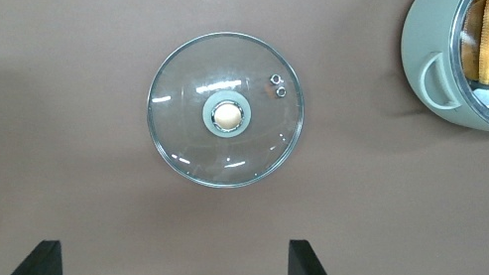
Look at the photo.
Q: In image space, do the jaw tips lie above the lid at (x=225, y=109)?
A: No
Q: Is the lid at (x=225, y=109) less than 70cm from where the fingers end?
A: Yes
